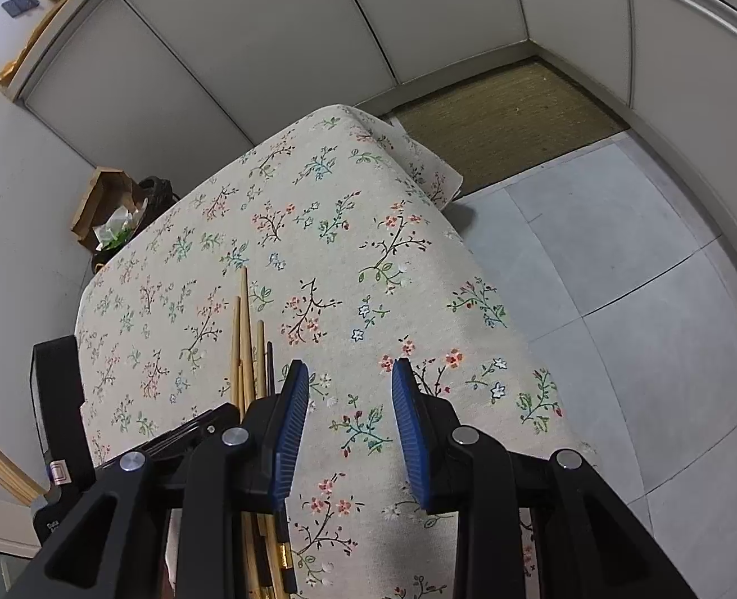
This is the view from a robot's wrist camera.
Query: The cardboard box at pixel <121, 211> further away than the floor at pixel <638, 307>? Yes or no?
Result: yes
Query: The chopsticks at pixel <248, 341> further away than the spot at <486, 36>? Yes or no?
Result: no
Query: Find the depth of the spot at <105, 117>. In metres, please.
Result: Its depth is about 0.587 metres.
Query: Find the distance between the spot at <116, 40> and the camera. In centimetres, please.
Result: Looks like 44.2 centimetres.
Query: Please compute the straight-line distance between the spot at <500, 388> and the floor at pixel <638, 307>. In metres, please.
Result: Around 0.425 metres.
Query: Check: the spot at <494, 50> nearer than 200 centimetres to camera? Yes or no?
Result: yes
